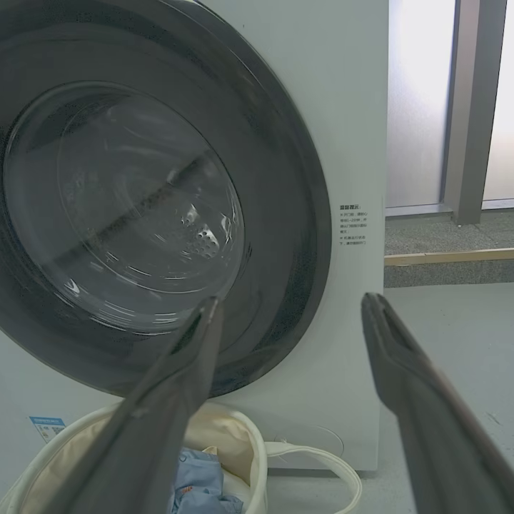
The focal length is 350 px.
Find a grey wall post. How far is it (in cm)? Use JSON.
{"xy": [475, 51], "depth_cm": 109.1}
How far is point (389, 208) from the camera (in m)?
1.427
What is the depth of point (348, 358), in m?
0.471
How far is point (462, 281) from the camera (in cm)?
115.1
